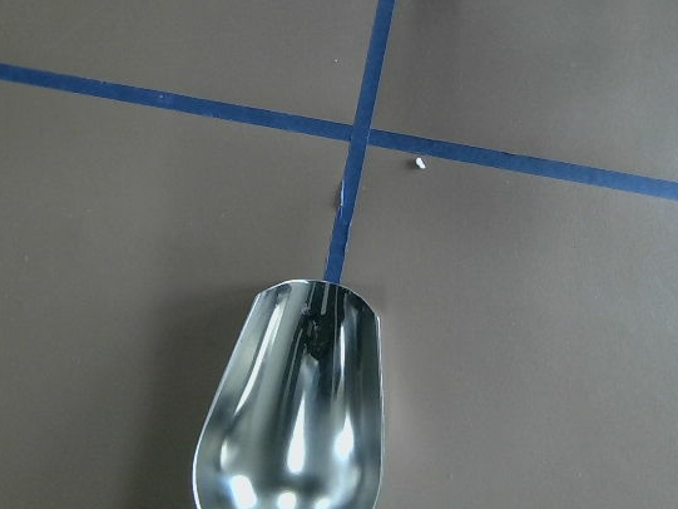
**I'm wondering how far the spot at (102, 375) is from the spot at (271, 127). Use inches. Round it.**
7 inches

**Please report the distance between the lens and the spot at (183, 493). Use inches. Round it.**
14 inches

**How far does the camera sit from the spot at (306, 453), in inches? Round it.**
12 inches

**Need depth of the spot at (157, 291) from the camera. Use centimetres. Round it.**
35 centimetres

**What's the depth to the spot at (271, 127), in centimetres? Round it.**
35 centimetres

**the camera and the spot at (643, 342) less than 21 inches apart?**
Yes

